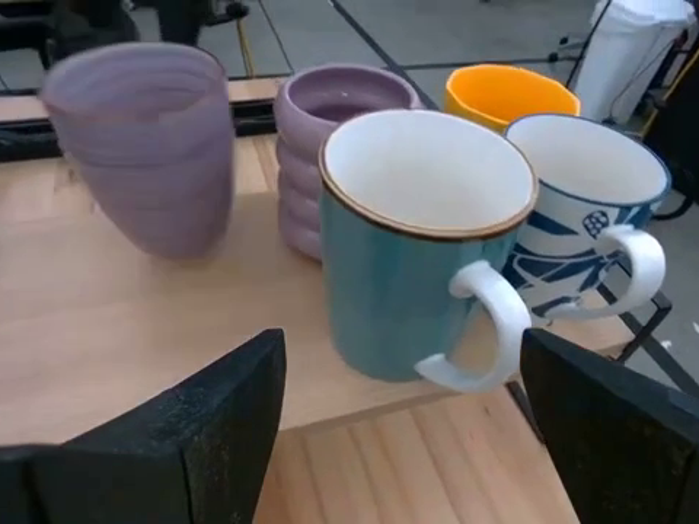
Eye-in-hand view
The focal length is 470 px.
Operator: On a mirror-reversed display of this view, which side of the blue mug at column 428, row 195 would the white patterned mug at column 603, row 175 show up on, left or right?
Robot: Left.
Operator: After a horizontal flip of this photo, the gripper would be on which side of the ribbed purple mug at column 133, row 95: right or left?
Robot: Left.
